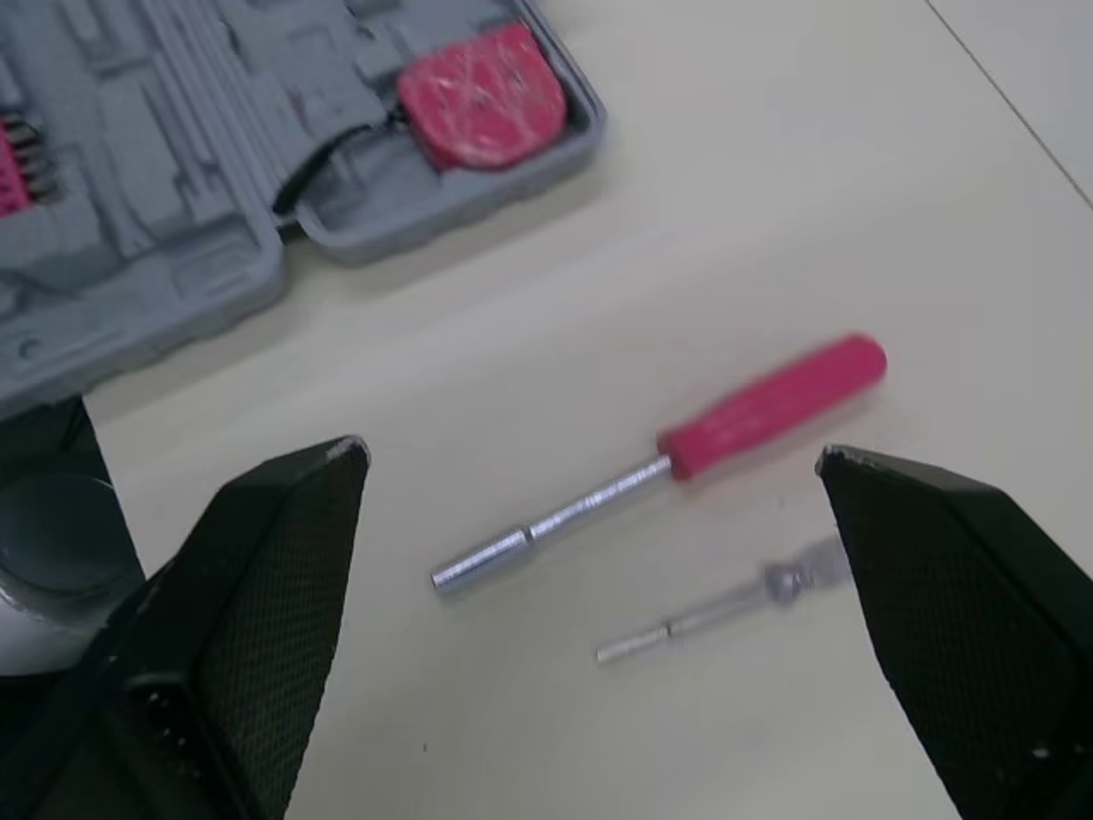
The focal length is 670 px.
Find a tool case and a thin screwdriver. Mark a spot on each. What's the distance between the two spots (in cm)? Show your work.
Tool case: pixel (176, 111), depth ≈ 24.1 cm
Thin screwdriver: pixel (829, 376), depth ≈ 22.7 cm
Difference in the image plane ≈ 25.1 cm
Depth difference = 24.1 − 22.7 = 1.4 cm
Straight-line distance = √(difference in the image plane² + depth difference²) = √(25.1² + 1.4²) = 25.1 cm
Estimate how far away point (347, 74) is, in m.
0.260
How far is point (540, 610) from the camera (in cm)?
22.1
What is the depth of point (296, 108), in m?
0.247
